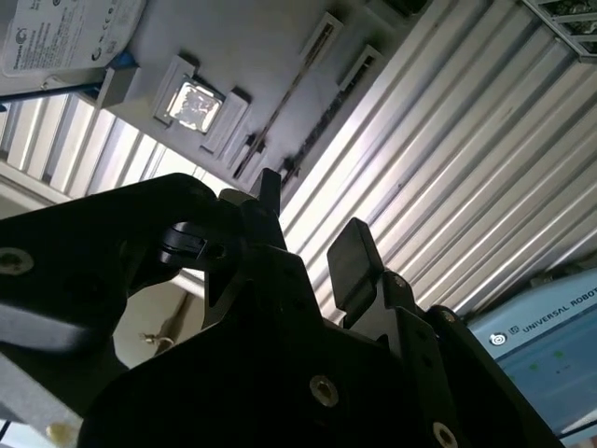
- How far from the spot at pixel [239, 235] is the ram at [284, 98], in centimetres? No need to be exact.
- Roughly 22 centimetres in a straight line.
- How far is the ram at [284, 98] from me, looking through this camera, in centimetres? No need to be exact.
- The camera is 29 centimetres from the ram at [284, 98].
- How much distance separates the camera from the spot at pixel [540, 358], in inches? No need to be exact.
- 15 inches.
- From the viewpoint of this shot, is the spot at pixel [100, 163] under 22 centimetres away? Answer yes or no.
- no
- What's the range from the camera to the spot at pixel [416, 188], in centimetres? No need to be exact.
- About 33 centimetres.
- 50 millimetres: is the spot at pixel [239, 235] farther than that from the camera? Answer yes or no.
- yes
